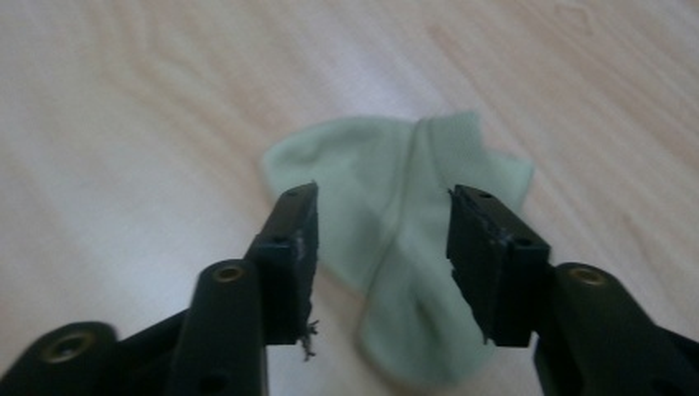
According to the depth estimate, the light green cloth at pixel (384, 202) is 14.7 centimetres from the camera.
